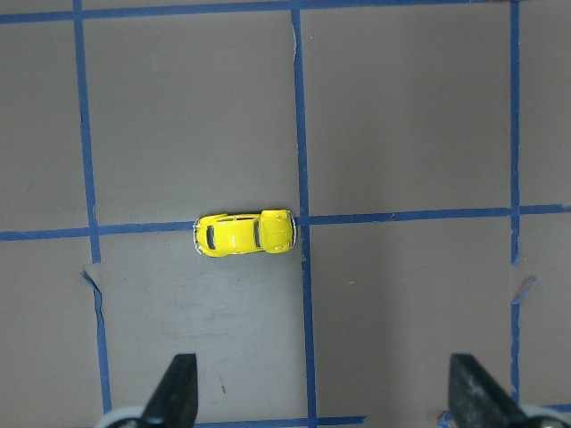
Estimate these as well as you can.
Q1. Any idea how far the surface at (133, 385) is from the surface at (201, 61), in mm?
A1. 383 mm

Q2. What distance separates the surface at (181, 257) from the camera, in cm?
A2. 47.7 cm

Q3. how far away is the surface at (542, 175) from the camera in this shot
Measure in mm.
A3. 474 mm

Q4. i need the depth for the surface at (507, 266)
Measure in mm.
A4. 481 mm

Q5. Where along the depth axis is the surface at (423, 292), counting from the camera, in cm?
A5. 48.2 cm

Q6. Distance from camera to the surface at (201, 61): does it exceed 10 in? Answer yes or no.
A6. yes

